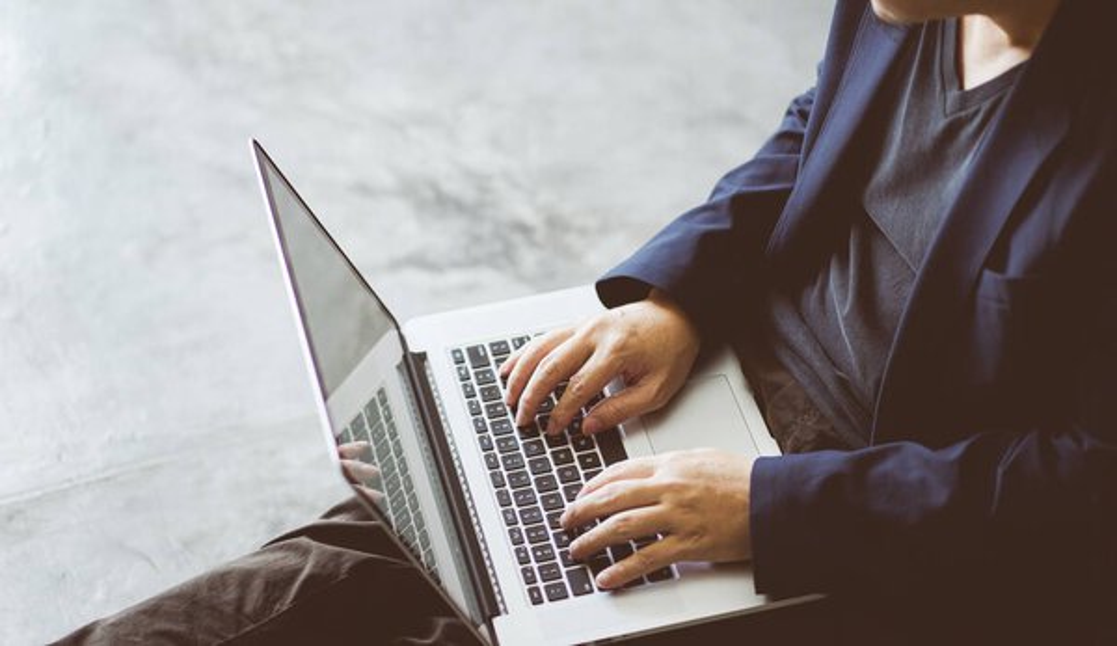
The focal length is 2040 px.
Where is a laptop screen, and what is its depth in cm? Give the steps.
Position in the image: (365, 390)
Endpoints: (257, 148), (473, 617)
Apparent size = sqrt((473 - 257)**2 + (617 - 148)**2) = 516 px
Real size ~ 38.9 cm
Depth = focal length * real size / apparent size = 2040 * 38.9 / 516 = 153.8 cm
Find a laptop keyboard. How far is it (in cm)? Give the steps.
Position in the image: (540, 477)
Endpoints: (479, 345), (592, 592)
Apparent size = sqrt((592 - 479)**2 + (592 - 345)**2) = 272 px
Real size ~ 21.5 cm
Depth = focal length * real size / apparent size = 2040 * 21.5 / 272 = 161.2 cm
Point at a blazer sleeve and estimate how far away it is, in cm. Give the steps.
Position in the image: (717, 233)
Endpoints: (615, 306), (814, 92)
Apparent size = sqrt((814 - 615)**2 + (306 - 92)**2) = 292 px
Real size ~ 23.7 cm
Depth = focal length * real size / apparent size = 2040 * 23.7 / 292 = 165.6 cm
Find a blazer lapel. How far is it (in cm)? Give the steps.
Position in the image: (970, 239)
Endpoints: (881, 440), (1067, 30)
Apparent size = sqrt((1067 - 881)**2 + (440 - 30)**2) = 450 px
Real size ~ 31.2 cm
Depth = focal length * real size / apparent size = 2040 * 31.2 / 450 = 141.4 cm
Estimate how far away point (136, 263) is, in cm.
219.9
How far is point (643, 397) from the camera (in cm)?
160.8
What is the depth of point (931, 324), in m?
1.45
